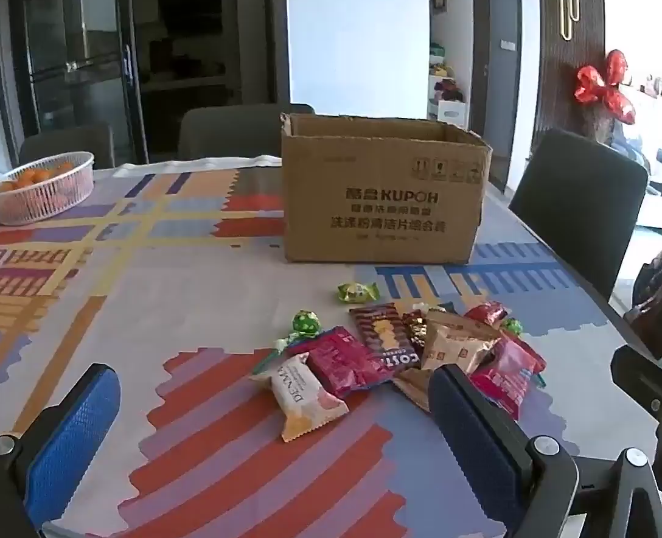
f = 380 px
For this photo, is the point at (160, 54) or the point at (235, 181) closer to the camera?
The point at (235, 181).
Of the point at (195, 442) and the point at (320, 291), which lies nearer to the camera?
The point at (195, 442).
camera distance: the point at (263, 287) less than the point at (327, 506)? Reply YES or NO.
NO.
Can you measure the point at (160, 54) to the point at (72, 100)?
Roughly 1.243 m.
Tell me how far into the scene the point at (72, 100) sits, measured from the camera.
Roughly 1.418 m.
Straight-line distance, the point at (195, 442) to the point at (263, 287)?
Roughly 0.196 m.
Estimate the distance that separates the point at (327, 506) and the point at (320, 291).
Roughly 0.232 m.
